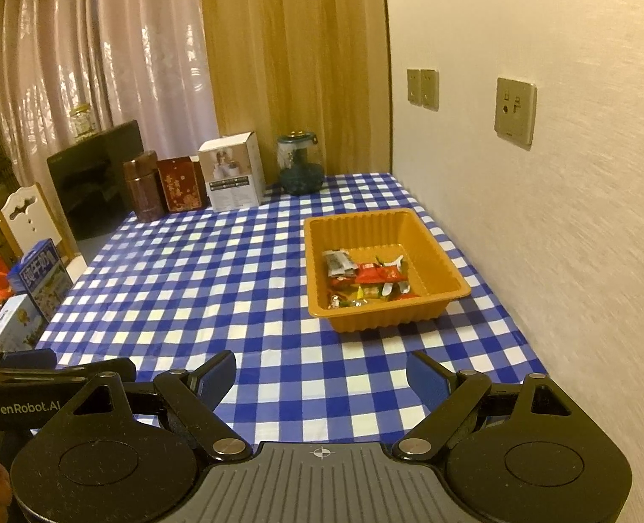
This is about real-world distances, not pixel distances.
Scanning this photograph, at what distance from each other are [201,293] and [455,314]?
0.434m

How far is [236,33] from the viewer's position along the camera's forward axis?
68.8 cm

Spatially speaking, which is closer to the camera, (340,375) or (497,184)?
(340,375)

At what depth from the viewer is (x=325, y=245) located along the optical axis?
0.617 metres

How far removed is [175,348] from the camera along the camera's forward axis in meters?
0.438

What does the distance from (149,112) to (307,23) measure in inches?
48.84

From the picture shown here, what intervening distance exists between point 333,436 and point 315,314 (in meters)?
0.148

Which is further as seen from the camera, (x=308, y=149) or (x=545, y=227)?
(x=308, y=149)

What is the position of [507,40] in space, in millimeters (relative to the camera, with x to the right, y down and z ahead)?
(258, -316, 305)

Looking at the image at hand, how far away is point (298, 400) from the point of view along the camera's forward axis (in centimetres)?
35.2

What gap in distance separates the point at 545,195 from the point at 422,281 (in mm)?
256

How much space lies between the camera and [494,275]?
1.552ft

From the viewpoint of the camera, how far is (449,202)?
0.617 m

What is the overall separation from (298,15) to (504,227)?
2.495ft

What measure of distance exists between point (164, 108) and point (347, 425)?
1.817 metres

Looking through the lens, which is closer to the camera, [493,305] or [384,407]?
[384,407]

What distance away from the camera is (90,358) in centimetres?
41.2

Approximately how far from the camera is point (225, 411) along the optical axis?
0.341 metres

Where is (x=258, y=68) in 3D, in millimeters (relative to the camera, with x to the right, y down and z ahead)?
(-176, -544, 758)

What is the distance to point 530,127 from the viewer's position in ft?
1.056

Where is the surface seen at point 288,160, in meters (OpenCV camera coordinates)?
(-0.089, -0.272, 0.819)

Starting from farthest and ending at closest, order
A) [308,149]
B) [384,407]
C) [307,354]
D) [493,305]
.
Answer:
1. [308,149]
2. [493,305]
3. [307,354]
4. [384,407]

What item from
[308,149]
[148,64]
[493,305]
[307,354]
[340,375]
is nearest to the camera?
[340,375]
